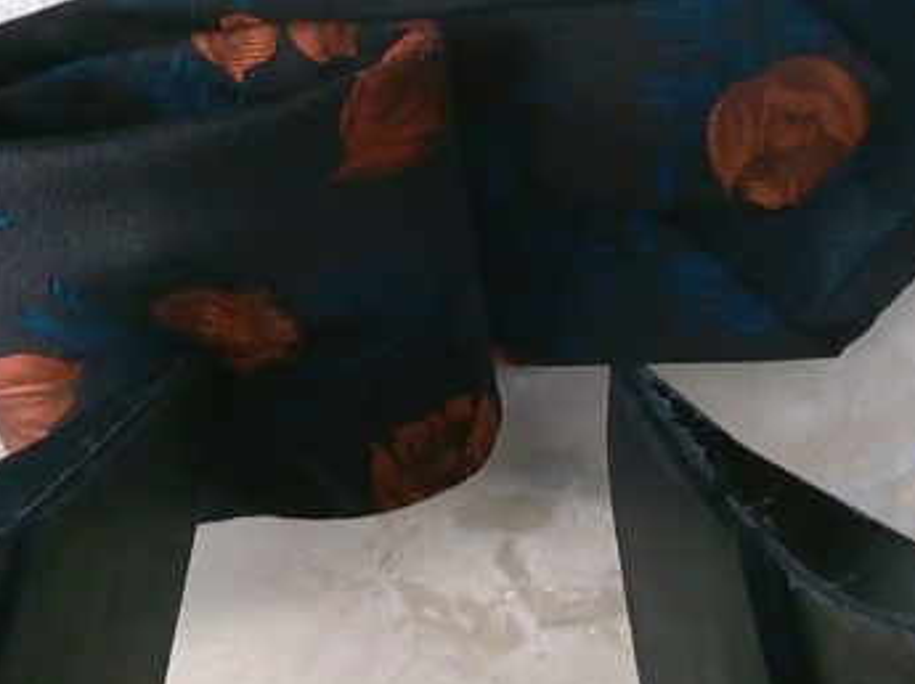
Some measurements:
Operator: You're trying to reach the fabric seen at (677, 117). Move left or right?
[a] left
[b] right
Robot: b
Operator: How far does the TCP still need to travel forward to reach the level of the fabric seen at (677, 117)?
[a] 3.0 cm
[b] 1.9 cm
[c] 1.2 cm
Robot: a
